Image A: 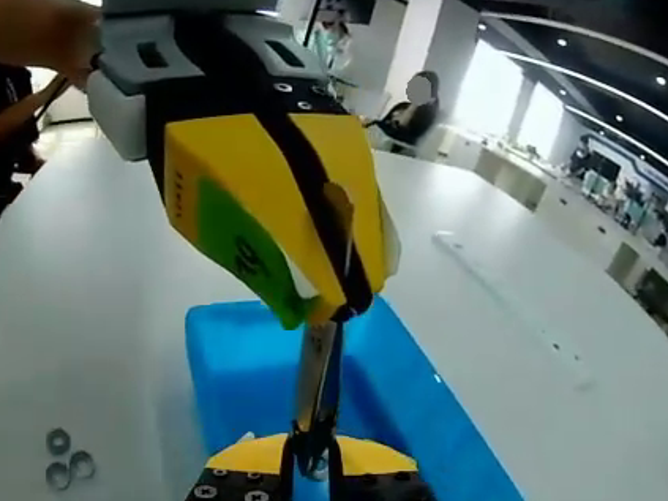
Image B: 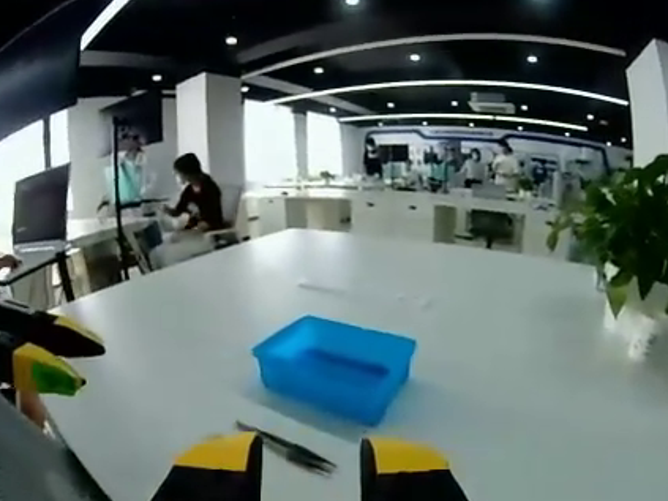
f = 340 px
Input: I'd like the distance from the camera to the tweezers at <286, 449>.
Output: Roughly 0.278 m.
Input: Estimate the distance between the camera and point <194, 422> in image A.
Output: Roughly 0.154 m.
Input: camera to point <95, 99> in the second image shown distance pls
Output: Roughly 3.281 m.
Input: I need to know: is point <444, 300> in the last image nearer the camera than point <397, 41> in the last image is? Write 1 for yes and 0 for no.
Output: 1
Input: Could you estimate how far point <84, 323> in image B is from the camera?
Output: Roughly 0.537 m.
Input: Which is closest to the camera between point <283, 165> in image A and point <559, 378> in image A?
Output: Point <283, 165> in image A.
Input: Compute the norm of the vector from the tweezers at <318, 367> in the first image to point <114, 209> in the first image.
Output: Roughly 0.349 m.
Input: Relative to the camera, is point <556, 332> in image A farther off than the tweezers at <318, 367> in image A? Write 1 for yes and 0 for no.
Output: 1
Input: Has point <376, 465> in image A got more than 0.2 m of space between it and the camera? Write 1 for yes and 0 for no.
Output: 0
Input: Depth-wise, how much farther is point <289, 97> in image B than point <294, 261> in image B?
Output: Roughly 4.184 m.
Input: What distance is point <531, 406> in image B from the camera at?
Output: Roughly 0.318 m.
